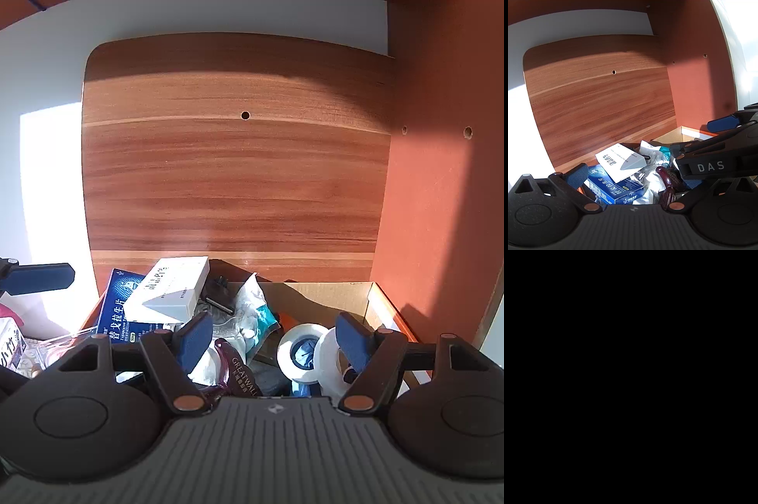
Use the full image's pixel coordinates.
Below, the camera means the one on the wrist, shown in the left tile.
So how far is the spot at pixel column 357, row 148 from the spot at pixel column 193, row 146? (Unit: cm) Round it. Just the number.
14
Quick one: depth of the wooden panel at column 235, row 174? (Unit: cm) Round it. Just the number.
22
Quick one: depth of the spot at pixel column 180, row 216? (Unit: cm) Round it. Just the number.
23
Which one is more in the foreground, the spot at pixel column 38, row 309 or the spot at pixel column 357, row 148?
spot at pixel column 357, row 148
